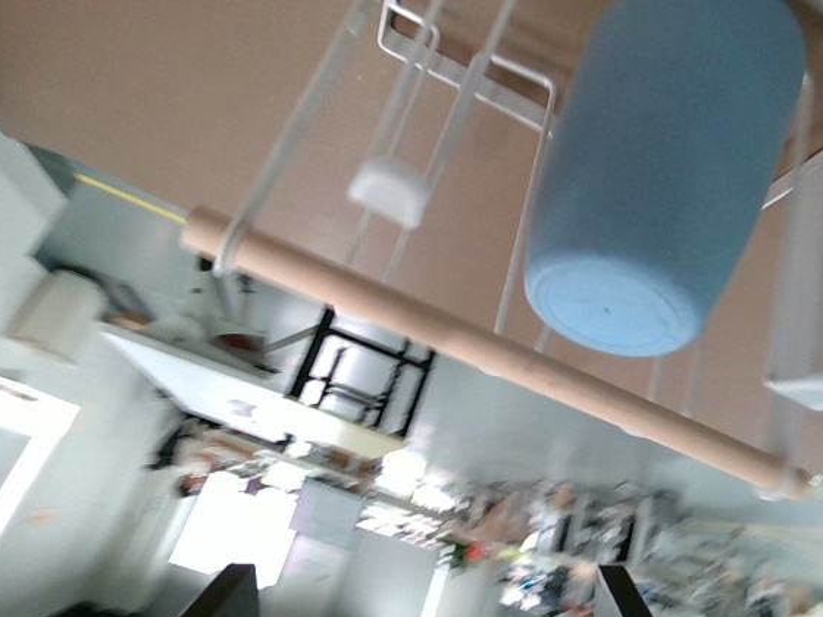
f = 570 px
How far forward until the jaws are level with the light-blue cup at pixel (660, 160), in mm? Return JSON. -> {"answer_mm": 10}
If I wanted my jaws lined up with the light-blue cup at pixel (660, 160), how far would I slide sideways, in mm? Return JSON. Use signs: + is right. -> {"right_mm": 66}
